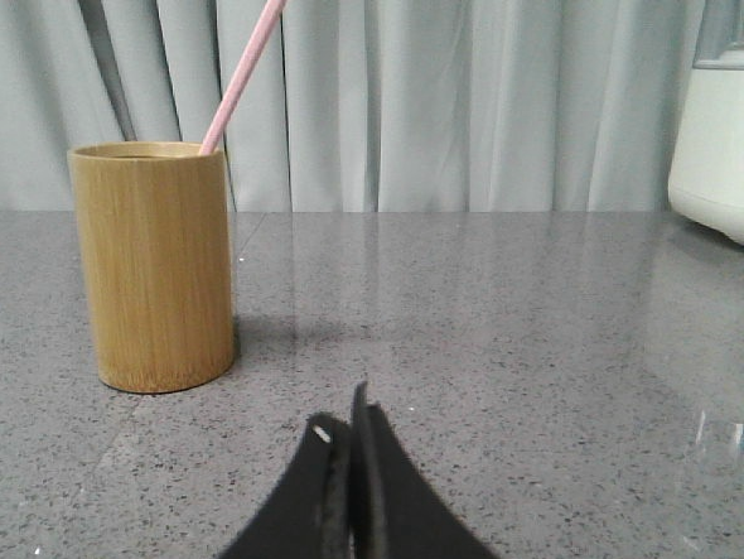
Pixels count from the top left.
How far must the jaws travel forward to reach the level of the cup at 148,198? Reply in plain English.
It's 0.210 meters.
What planar move lines the claw up with the cup at 148,198, no forward motion? Reply in plain English.
Needs 0.099 meters left and 0.003 meters up to point at the cup at 148,198.
